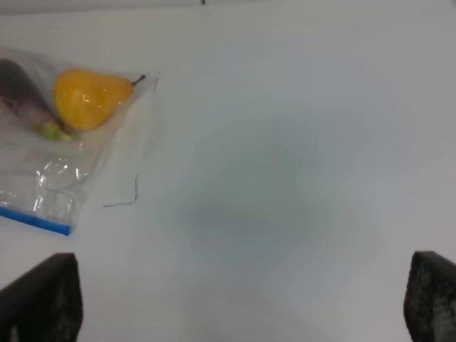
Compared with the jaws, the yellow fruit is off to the left.
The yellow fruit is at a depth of 500 mm.
